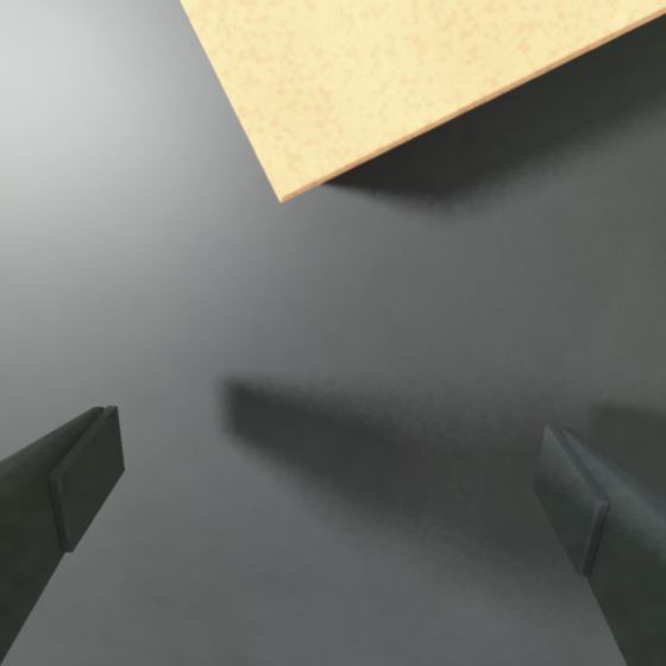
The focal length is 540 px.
Looking through the camera, the spot at (148, 439) is about 15.9 centimetres away.
The Euclidean distance from the spot at (237, 619) to the spot at (609, 152) measures 17.5 centimetres.
The spot at (621, 170) sits 12.5 centimetres from the camera.
Seen from the camera, the spot at (404, 209) lies at a depth of 13.1 centimetres.
Between the spot at (376, 159) and the spot at (237, 619), the one closer to the camera is the spot at (376, 159).
The depth of the spot at (609, 152) is 12.4 centimetres.
The image puts the spot at (71, 140) at a depth of 13.1 centimetres.
